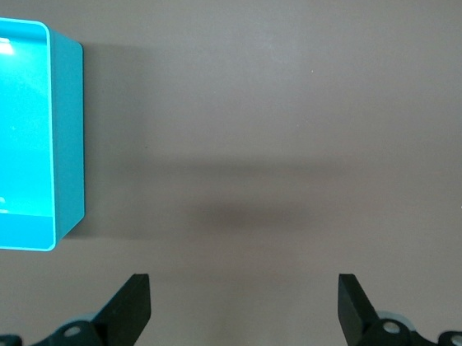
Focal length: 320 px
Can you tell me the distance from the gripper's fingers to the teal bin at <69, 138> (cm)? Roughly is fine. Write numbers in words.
Forty-four centimetres.
